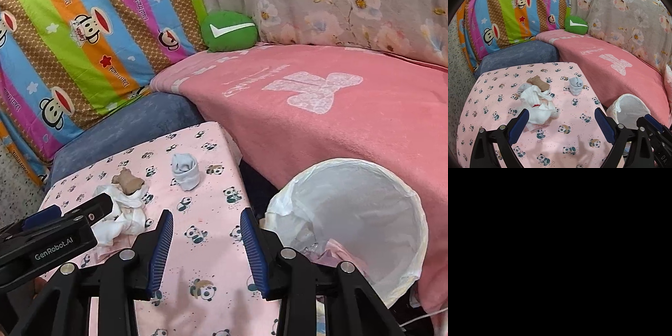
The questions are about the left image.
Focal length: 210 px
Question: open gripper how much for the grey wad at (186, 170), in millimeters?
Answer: approximately 46 millimeters

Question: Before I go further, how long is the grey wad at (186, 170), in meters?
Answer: approximately 0.067 meters

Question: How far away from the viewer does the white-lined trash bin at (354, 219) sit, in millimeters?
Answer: approximately 316 millimeters

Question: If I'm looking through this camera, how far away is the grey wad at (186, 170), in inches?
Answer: approximately 13.7 inches

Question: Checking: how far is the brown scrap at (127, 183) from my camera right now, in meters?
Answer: approximately 0.390 meters

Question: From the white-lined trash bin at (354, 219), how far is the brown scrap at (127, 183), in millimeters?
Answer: approximately 459 millimeters

